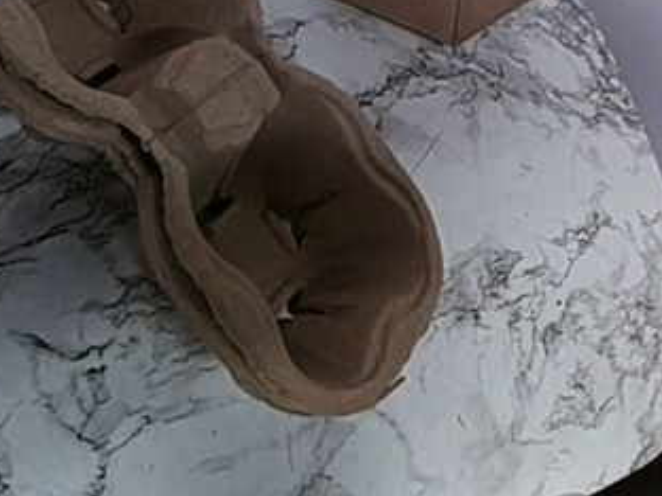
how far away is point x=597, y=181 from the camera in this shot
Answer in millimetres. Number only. 512
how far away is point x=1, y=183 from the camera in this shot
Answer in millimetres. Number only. 221
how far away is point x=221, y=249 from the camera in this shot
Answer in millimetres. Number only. 253
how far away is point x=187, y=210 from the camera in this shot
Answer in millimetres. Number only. 197
